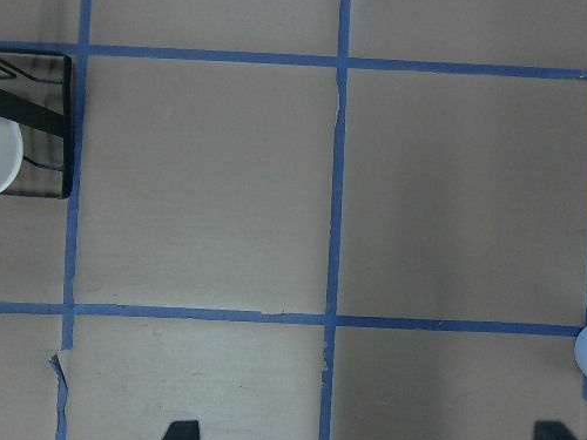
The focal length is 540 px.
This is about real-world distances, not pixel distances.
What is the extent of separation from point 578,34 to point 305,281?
1.128 ft

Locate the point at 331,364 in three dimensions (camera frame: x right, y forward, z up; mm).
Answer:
(35, 499, -134)

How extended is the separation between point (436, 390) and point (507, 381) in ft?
0.22

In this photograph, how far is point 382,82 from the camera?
19.91 inches

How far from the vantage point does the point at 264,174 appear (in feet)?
1.67

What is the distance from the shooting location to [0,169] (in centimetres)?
44.4

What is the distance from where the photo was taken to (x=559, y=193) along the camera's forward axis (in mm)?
495

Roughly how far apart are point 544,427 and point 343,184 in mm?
379

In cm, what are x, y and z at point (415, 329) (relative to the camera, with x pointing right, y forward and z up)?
(11.3, 49.7, -10.2)

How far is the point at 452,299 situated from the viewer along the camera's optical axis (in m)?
0.50

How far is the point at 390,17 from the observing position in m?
0.51

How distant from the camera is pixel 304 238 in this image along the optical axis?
1.654 ft

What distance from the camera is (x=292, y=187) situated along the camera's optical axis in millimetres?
506

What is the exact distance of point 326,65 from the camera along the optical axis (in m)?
0.51

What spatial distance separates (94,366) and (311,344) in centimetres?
20.2

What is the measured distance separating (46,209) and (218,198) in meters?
0.16

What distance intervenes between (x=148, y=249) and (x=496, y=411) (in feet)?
1.17

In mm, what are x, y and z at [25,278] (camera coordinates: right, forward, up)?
(-248, 514, -55)
